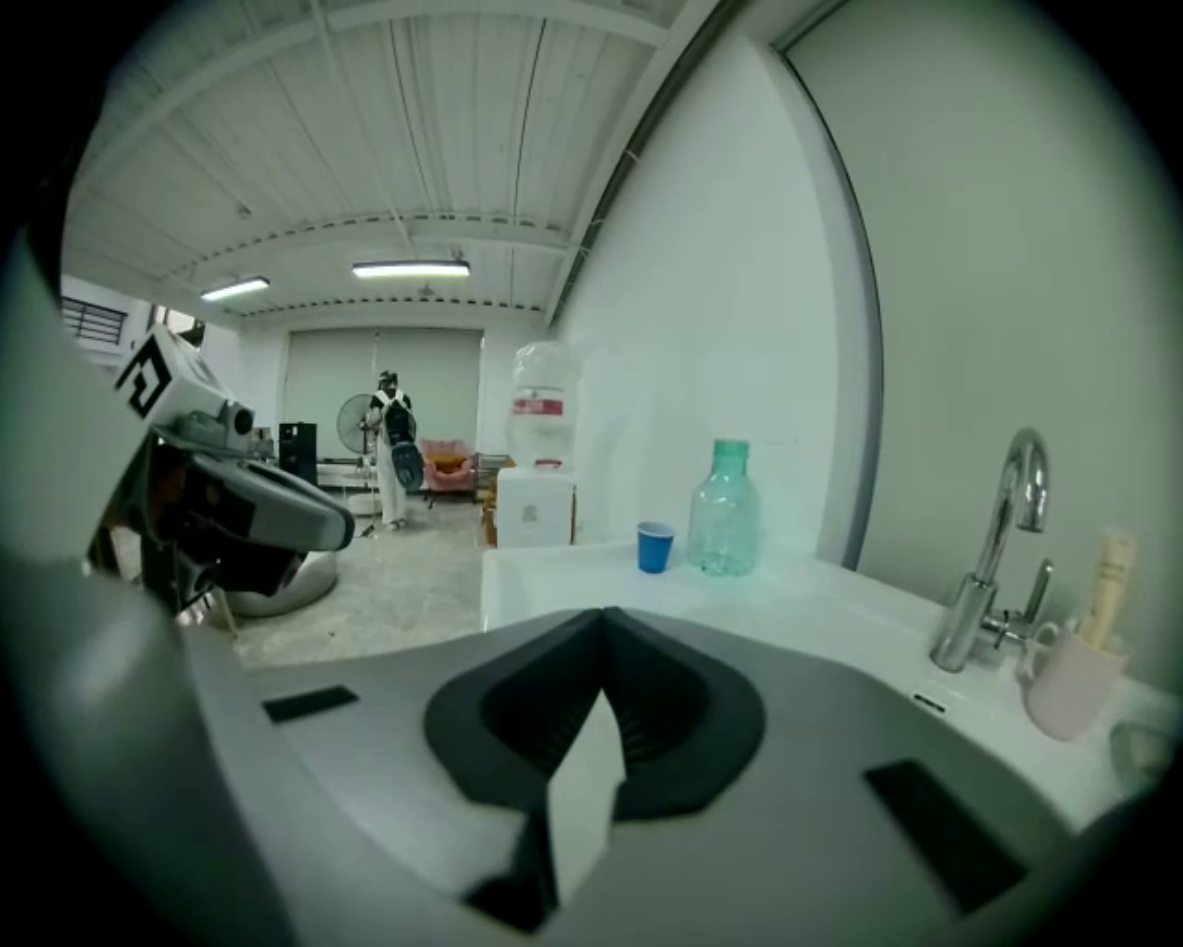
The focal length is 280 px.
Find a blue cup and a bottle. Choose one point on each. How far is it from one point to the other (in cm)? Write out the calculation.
Blue cup: at (655, 537), depth ≈ 45.3 cm
Bottle: at (725, 507), depth ≈ 44.7 cm
Offset across the image ≈ 13.0 cm
Depth offset = 45.3 - 44.7 = 0.6 cm
Distance = sqrt(offset across the image^2 + depth offset^2) = sqrt(13.0^2 + 0.6^2) = 13.0 cm
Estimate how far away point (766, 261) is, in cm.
48.0
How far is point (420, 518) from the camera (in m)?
2.809
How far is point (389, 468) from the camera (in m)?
2.458
